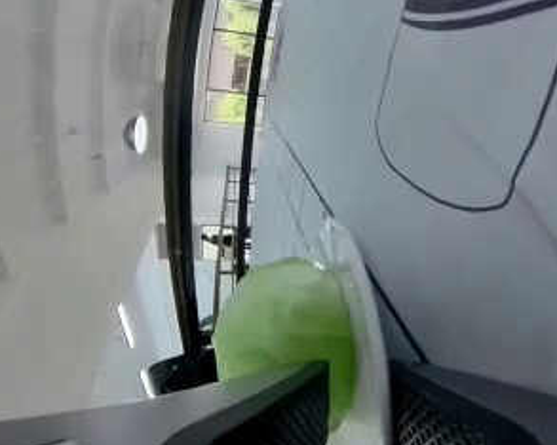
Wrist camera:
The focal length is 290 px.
Q1. Judging from the image, how far is point [278, 434] from point [170, 99] in centimetres?
A1. About 81.4 centimetres

Q2. Which is closer: point [170, 99], point [312, 229]?
A2. Point [312, 229]

Q3. Which of point [268, 4] and point [230, 419] is at the front, depth-wise?
A3. Point [230, 419]

